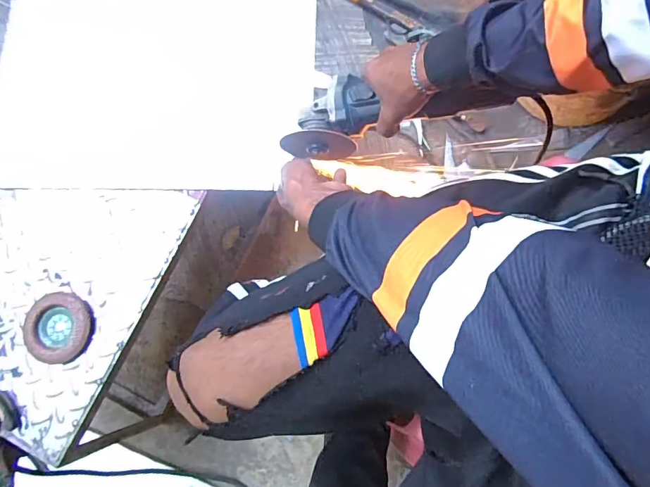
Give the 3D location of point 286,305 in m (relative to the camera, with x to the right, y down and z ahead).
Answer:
(-0.031, 0.050, 0.349)

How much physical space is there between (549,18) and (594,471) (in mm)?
349

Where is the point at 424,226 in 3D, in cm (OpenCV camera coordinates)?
(6.2, -1.1, 27.1)

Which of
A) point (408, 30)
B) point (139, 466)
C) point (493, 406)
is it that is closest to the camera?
point (493, 406)

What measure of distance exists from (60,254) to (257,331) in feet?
1.394

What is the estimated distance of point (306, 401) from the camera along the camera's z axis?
333mm

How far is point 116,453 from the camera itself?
80.7cm

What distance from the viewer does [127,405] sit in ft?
2.819

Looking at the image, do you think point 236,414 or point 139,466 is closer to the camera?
point 236,414

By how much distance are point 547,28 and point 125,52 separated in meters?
0.650

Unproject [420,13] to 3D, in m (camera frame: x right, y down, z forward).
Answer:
(0.209, -0.505, 0.959)

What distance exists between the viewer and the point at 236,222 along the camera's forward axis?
905mm

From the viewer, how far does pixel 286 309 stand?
346mm

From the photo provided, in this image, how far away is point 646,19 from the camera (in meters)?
0.312

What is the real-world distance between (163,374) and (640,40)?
2.895ft

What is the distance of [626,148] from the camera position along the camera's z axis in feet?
2.854

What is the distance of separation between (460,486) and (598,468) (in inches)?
8.94

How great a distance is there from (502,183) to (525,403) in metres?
0.233

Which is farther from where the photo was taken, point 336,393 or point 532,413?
point 336,393

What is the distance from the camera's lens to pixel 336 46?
0.977 metres

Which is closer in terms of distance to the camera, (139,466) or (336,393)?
(336,393)

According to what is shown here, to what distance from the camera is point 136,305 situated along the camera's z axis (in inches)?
23.34

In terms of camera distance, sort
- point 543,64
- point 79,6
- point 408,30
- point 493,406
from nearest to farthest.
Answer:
point 493,406
point 543,64
point 79,6
point 408,30
